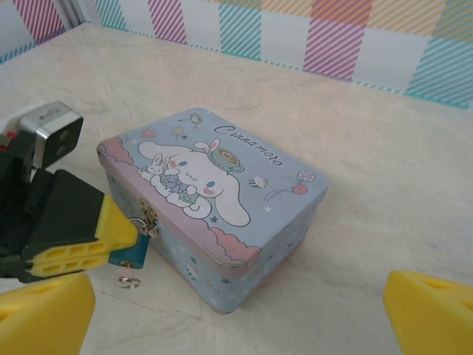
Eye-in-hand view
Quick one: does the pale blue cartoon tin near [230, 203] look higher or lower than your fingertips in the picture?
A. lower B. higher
B
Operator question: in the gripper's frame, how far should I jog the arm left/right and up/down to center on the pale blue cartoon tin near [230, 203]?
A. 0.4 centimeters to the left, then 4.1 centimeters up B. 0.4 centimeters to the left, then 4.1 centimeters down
B
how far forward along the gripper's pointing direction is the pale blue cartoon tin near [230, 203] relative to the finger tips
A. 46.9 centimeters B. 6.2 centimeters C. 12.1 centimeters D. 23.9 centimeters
C
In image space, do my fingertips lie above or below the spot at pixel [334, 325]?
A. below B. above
B
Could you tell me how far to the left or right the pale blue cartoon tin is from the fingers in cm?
0.4 centimeters to the left
